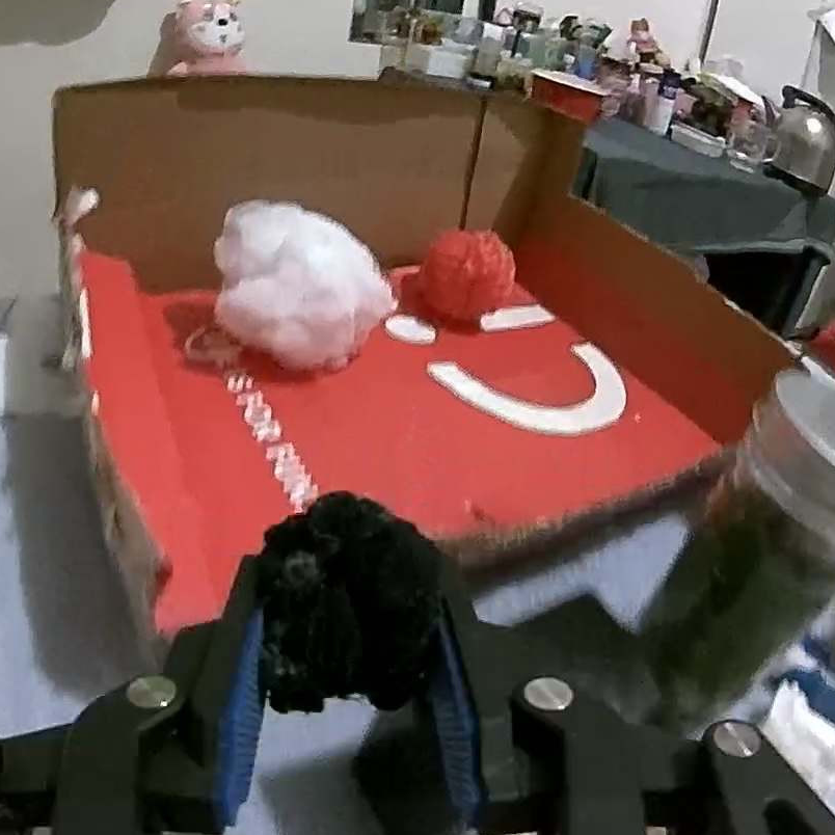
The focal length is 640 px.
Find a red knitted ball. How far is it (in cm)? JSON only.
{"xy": [466, 274], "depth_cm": 38.5}
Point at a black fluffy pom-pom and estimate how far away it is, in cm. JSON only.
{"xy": [346, 602], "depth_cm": 9.5}
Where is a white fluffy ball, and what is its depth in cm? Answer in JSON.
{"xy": [293, 299], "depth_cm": 30.9}
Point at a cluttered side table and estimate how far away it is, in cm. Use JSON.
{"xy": [690, 181], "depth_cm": 99.6}
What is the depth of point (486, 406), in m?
0.331
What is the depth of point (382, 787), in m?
0.170
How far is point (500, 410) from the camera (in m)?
0.332
